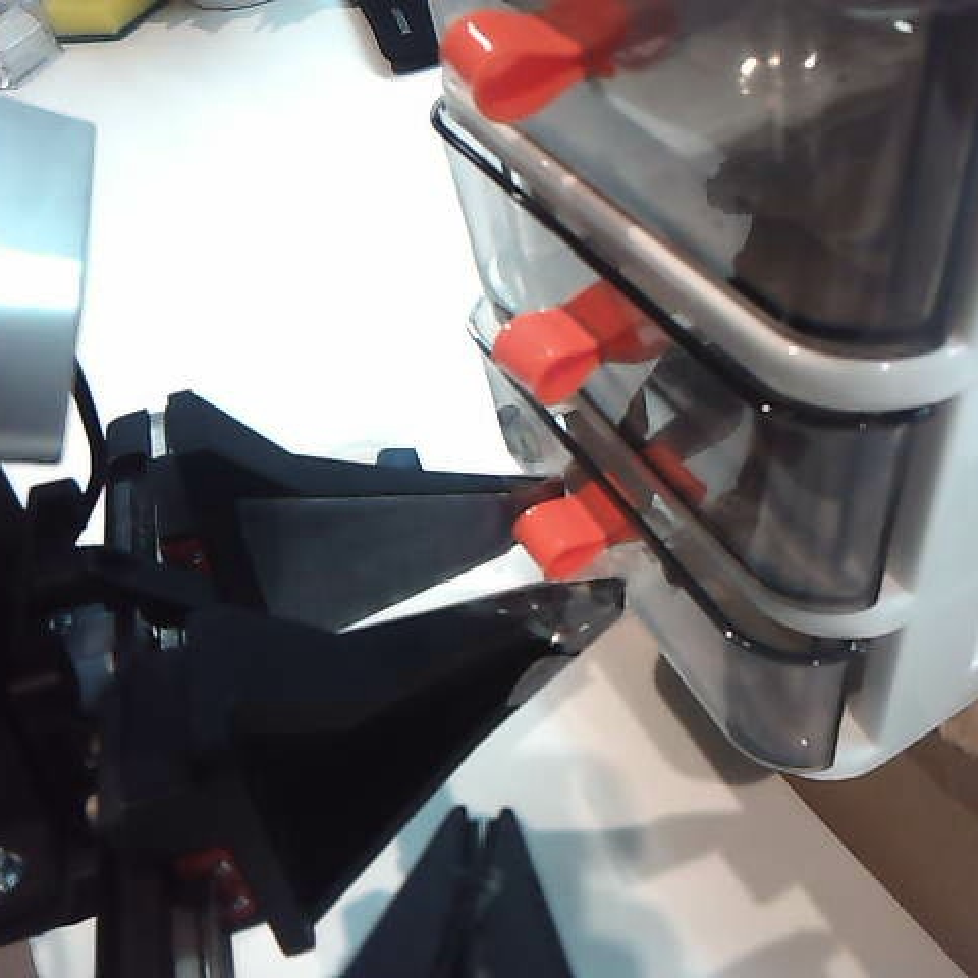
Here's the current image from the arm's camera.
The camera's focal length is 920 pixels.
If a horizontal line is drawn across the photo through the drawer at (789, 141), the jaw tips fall below it.
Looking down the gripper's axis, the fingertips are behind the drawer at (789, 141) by 4.8 cm.
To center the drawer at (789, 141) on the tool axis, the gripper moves 3.2 cm to the right and 6.0 cm up.
